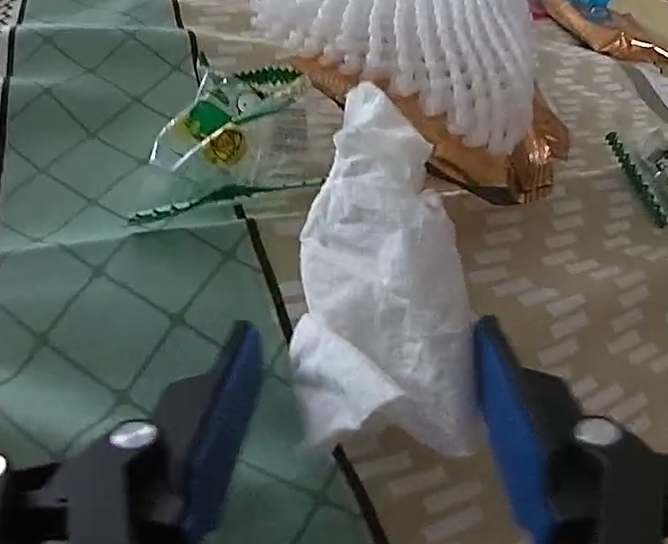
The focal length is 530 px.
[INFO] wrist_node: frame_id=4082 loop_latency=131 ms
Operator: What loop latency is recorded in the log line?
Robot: 131 ms
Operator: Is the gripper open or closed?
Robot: The gripper is open.
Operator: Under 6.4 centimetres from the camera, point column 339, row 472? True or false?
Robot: false
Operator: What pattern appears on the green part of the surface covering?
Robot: A dark diagonal lattice
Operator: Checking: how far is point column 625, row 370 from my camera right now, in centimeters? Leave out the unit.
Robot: 15
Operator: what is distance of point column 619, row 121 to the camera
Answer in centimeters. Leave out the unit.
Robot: 25
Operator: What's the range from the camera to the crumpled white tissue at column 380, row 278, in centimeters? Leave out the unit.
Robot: 12
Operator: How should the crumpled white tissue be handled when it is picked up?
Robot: It should be gripped gently, as it is thin and may tear.
